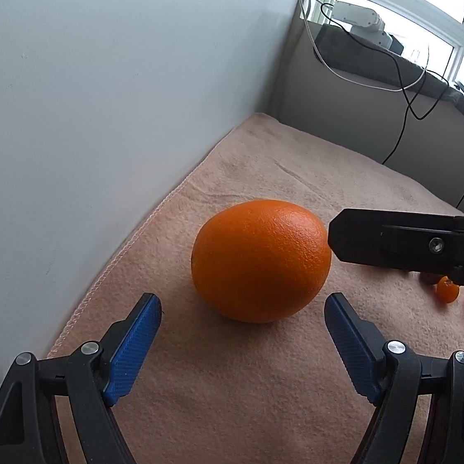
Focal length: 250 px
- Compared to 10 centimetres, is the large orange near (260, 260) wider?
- no
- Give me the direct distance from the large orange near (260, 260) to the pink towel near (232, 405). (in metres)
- It comes to 0.072 metres.
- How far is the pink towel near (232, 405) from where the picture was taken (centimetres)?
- Its depth is about 9.9 centimetres.
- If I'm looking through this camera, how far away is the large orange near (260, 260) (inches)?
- 4.2 inches.
